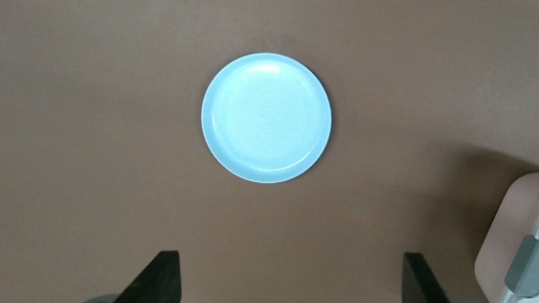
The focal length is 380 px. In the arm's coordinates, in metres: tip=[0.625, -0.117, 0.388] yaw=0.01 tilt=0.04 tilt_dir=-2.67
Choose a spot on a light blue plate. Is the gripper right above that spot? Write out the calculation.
Light blue plate: at (265, 107)
Spot straight below the gripper: (317, 146)
Offset right in the picture ≈ -0.074 m
Offset up in the picture ≈ 0.057 m
Picture right, in the arm's axes = (cos(yaw), sin(yaw)) = (cos(0.01), sin(0.01)) = (1.000, 0.010)
Picture up, in the arm's axes = (-sin(yaw), cos(yaw)) = (-0.010, 1.000)
Move = offset right · picture right + offset up · picture up = -0.074 · (1.000, 0.010) + 0.057 · (-0.010, 1.000) = (-0.075, 0.056) m
New position = tip + move = (0.625, -0.117) + (-0.075, 0.056) = (0.550, -0.061) m
Distance to move = √((-0.075)² + 0.056²) = 0.094 m
Lined up (within 0.02 m)? 0.094 ≥ 0.02, so no
